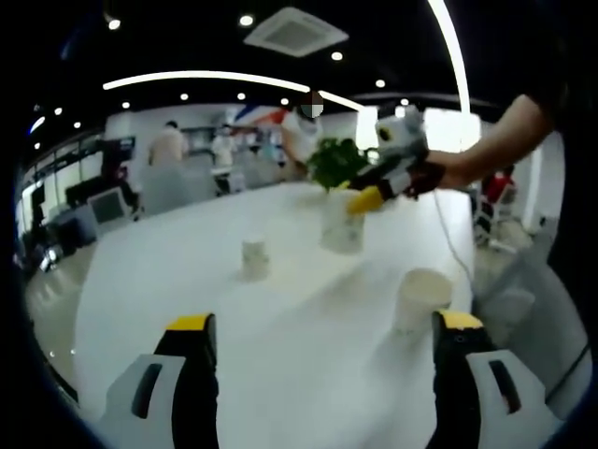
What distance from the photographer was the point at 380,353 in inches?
9.08

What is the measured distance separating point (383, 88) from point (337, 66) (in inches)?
56.69

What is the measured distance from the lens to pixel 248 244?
0.36 m

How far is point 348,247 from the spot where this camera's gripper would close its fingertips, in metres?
0.16

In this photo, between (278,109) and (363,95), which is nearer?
(363,95)

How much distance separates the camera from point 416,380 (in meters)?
0.18

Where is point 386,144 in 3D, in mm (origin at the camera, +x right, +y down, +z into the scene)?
(106, -135, 283)

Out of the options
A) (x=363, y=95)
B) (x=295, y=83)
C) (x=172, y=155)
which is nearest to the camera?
(x=172, y=155)

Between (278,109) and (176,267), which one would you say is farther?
(278,109)

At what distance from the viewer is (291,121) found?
57.26 inches

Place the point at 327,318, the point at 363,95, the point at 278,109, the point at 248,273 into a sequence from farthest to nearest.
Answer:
the point at 278,109 → the point at 363,95 → the point at 248,273 → the point at 327,318

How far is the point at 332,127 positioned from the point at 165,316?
6.20 metres

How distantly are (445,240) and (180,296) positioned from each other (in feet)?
2.44

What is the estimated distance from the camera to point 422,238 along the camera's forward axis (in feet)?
1.90

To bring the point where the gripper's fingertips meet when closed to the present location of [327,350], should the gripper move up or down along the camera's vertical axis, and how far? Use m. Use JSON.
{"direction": "down", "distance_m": 0.116}

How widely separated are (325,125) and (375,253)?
603.6 cm

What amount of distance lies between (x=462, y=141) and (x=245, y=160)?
482.7 cm

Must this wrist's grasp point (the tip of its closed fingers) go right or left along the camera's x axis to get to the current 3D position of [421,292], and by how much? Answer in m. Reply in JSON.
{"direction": "right", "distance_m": 0.118}

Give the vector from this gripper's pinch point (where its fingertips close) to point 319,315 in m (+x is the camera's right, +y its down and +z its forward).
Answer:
(0.002, 0.089, 0.179)

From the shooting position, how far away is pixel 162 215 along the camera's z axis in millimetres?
767

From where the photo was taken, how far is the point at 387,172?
0.30 m

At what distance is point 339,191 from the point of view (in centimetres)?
26.5

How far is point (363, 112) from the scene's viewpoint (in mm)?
4953

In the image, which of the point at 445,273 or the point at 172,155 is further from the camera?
the point at 172,155

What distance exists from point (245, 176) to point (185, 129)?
3042 mm

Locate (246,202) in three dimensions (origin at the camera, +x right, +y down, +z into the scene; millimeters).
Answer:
(-366, -137, 943)

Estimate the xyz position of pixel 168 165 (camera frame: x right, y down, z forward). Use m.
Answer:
(-0.813, -0.349, 0.802)
